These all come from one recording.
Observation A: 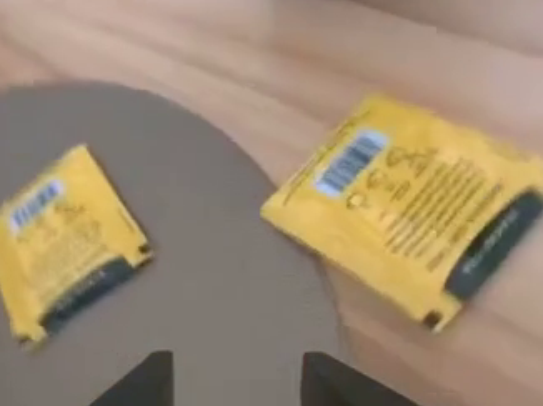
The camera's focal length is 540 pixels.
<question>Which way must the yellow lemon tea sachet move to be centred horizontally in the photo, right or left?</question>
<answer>Left.</answer>
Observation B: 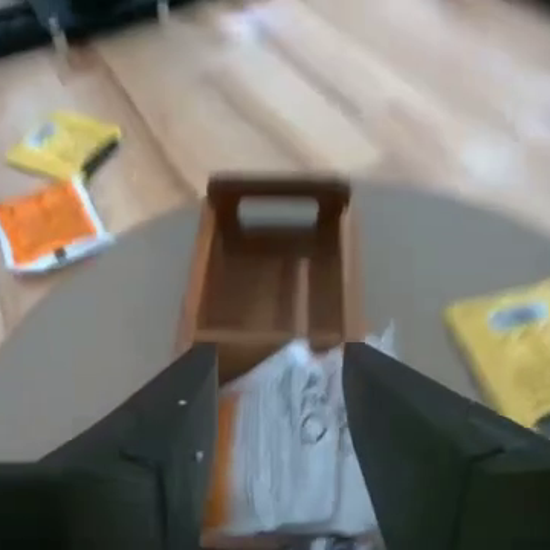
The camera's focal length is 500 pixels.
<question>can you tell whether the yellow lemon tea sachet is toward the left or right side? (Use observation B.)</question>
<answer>Left.</answer>
